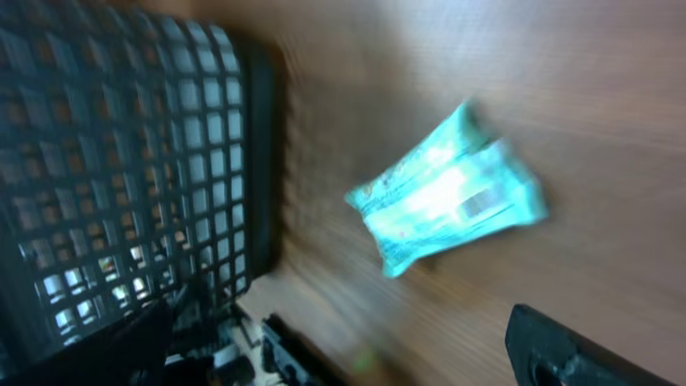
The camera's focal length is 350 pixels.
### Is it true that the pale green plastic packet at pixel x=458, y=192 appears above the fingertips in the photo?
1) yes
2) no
1

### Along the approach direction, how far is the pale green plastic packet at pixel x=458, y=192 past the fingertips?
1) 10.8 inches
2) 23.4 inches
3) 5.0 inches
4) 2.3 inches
3

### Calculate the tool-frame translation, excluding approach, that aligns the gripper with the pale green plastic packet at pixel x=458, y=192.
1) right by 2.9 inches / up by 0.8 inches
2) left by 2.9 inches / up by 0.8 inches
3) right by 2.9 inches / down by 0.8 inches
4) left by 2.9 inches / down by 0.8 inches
3

